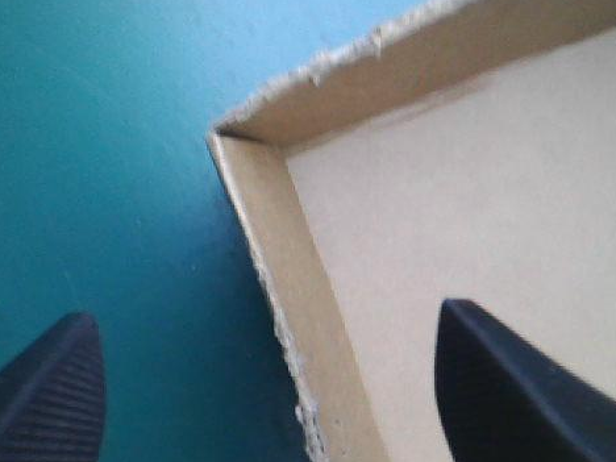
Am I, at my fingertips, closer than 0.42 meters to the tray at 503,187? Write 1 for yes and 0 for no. 1
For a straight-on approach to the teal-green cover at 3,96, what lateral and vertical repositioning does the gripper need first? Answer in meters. The sideways and vertical offset from the gripper's axis to the teal-green cover at 3,96 is 0.121 meters left and 0.001 meters up.
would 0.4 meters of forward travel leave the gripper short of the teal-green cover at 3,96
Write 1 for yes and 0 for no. 0
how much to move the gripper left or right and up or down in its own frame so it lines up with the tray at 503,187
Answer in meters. The in-plane displacement from the gripper axis to the tray at 503,187 amounts to 0.111 meters right and 0.037 meters down.
